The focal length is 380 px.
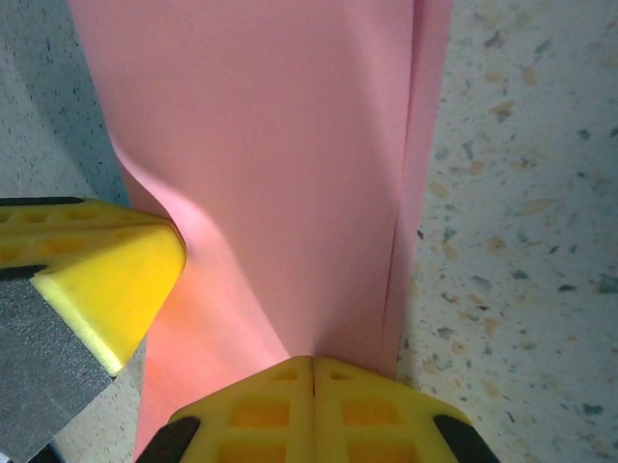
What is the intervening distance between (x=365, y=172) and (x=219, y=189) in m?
0.05

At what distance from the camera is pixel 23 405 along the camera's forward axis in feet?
0.30

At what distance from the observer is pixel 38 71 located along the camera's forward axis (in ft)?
0.58

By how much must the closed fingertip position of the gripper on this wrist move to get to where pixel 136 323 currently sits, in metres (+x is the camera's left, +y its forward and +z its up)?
(0.048, 0.009, 0.011)

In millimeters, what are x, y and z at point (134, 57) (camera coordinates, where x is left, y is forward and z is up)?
(56, 119, 57)

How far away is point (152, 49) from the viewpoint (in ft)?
0.37

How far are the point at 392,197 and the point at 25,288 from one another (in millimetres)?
81

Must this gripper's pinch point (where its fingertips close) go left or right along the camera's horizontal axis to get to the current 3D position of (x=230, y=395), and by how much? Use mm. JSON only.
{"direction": "left", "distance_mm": 16}

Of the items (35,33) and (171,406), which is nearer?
(171,406)

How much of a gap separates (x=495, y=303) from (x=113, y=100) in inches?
5.43

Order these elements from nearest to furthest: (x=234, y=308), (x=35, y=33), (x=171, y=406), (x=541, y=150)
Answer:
(x=541, y=150)
(x=234, y=308)
(x=171, y=406)
(x=35, y=33)

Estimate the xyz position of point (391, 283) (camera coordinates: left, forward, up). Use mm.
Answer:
(-16, 75, -10)

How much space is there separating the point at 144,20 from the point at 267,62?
5.4 cm

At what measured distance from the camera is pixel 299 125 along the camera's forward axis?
0.269ft

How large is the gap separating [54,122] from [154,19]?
10.4 cm

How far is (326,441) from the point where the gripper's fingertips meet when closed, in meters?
0.04

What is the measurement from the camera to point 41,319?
8.6cm

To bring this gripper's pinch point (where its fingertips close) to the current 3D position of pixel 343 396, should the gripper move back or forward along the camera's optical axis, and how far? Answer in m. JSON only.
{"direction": "back", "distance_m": 0.022}

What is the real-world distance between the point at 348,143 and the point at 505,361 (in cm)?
4.9

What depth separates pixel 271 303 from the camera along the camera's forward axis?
0.10 metres

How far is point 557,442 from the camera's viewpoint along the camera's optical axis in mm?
61

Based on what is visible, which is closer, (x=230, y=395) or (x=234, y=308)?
(x=230, y=395)

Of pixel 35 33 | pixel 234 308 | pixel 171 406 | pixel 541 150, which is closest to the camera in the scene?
pixel 541 150

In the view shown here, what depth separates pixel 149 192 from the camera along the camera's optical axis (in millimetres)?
127

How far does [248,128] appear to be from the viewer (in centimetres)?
9.2

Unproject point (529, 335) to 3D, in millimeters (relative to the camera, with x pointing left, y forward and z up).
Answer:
(-35, 61, -16)

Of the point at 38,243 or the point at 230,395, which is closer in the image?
the point at 230,395
